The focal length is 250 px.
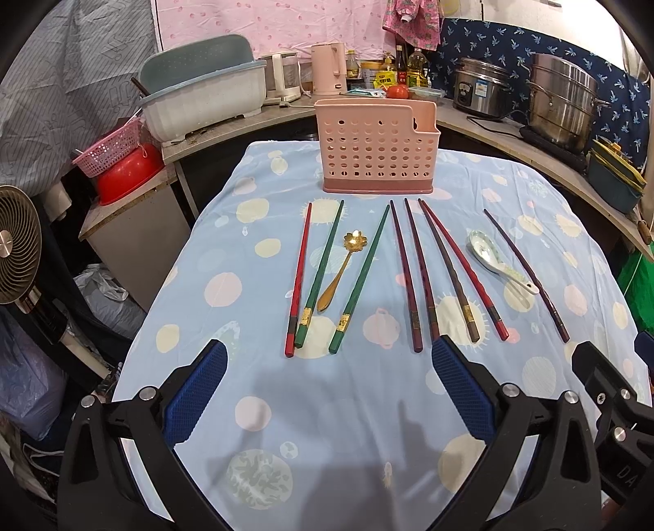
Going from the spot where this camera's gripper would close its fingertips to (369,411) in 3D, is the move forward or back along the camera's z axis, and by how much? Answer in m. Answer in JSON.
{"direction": "forward", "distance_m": 0.038}

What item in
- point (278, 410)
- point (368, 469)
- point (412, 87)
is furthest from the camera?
point (412, 87)

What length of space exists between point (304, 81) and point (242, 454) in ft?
4.115

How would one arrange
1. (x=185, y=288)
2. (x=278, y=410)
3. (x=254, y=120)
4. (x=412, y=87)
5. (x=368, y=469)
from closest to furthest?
(x=368, y=469)
(x=278, y=410)
(x=185, y=288)
(x=254, y=120)
(x=412, y=87)

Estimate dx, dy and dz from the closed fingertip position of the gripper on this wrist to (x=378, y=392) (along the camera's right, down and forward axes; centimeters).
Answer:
(4.1, 6.7, 5.0)

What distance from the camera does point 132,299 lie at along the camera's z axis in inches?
27.29

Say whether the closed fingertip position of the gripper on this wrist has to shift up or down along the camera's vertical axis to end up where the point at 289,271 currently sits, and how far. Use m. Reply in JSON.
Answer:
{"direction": "up", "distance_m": 0.027}

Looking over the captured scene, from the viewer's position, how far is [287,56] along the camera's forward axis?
2.287 ft

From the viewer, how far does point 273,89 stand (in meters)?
0.783

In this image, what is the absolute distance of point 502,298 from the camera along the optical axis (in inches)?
9.10

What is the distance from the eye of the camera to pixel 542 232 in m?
0.292

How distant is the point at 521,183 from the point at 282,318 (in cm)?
52.6

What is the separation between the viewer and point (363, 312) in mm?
239

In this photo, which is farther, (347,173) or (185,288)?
(347,173)

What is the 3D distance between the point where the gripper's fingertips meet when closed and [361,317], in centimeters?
11.0

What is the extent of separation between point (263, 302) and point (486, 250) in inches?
10.72

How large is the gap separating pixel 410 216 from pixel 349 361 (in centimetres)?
22.5

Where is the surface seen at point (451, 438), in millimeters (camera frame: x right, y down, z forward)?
(96, 133, 143)

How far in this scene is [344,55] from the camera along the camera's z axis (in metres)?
0.743

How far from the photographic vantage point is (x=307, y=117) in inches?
27.38

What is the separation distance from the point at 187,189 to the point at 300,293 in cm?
58.4

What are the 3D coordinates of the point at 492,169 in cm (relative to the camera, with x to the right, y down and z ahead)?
(35.5, -20.7, 43.0)

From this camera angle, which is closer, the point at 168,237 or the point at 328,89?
the point at 168,237

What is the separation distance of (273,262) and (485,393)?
0.855 ft

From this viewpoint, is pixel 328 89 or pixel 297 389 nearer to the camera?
pixel 297 389

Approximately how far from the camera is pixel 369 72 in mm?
929

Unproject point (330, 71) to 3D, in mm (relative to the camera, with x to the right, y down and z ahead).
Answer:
(11, -793, 807)
